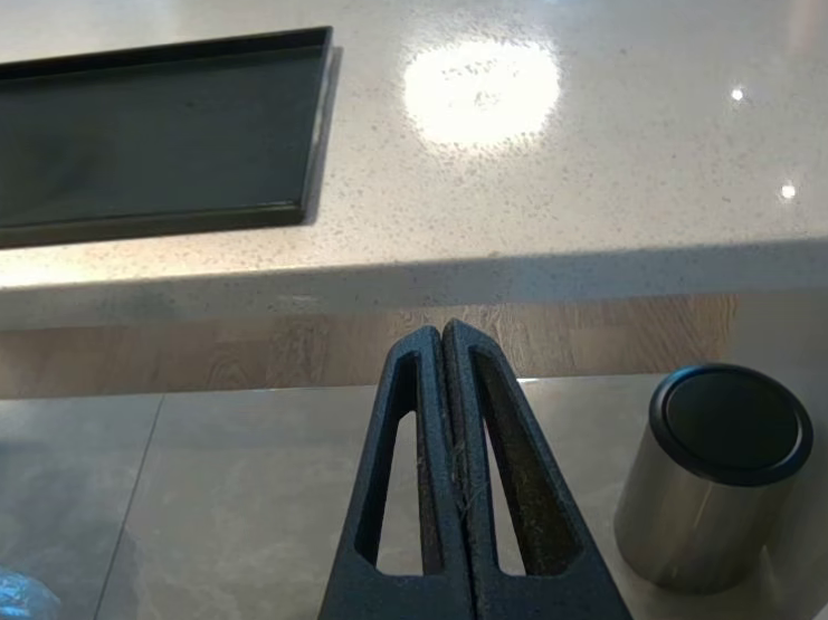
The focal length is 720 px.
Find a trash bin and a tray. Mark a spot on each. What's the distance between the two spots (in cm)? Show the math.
Trash bin: at (726, 439), depth ≈ 92.5 cm
Tray: at (145, 141), depth ≈ 53.2 cm
Offset in the image plane ≈ 66.8 cm
Depth offset = 92.5 − 53.2 = 39.3 cm
Total distance = √(offset in the image plane² + depth offset²) = √(66.8² + 39.3²) = 77.5 cm
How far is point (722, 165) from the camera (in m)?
0.440
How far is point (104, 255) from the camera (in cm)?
45.4
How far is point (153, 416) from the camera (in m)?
1.432
